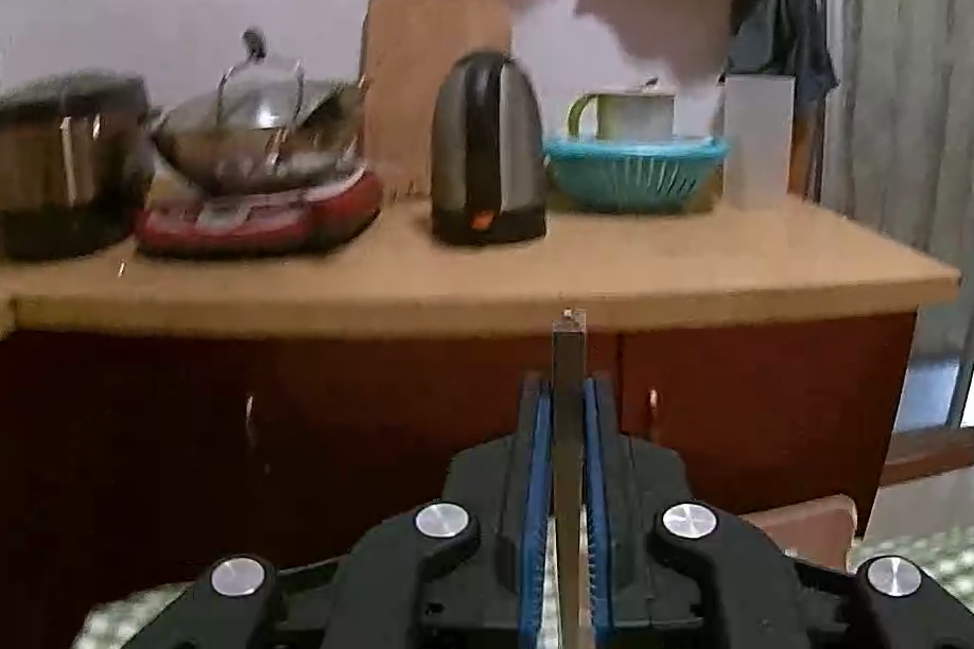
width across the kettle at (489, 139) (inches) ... 5.4
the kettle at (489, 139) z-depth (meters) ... 0.754
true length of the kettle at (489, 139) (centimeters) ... 23.0
